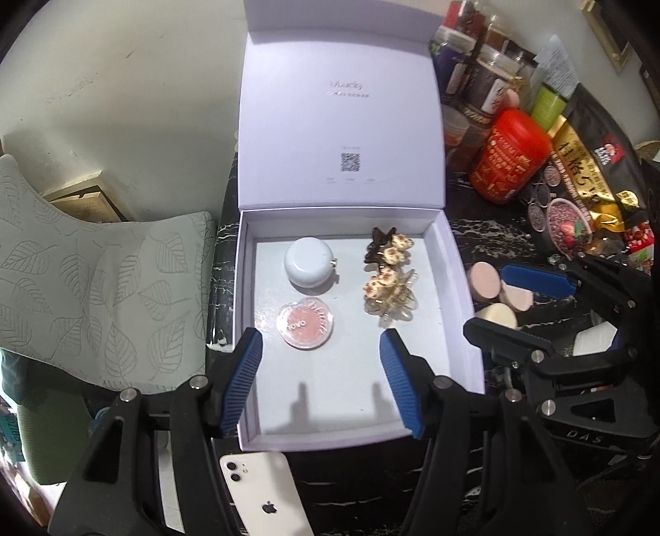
Q1. Tell me how far into the scene the surface at column 406, row 184 sits, measured from the camera. [millimeters] Number only.
A1. 252

Q2. camera to the surface at column 368, row 67 longer than camera to the surface at column 135, row 209? Write 1 for yes and 0 for no.
A2. 0

Q3. the depth at the surface at column 218, row 114 in millimeters? Number only.
A3. 394

Q4. The surface at column 133, row 236 or the surface at column 107, row 295: which one is farther away from the camera?
A4. surface at column 133, row 236

Q5. Give me the depth of the surface at column 164, row 256. [millimeters] Number only.
A5. 574

Q6. how far between the surface at column 107, row 295 and the surface at column 368, row 67
[millimeters] Number only.
A6. 739

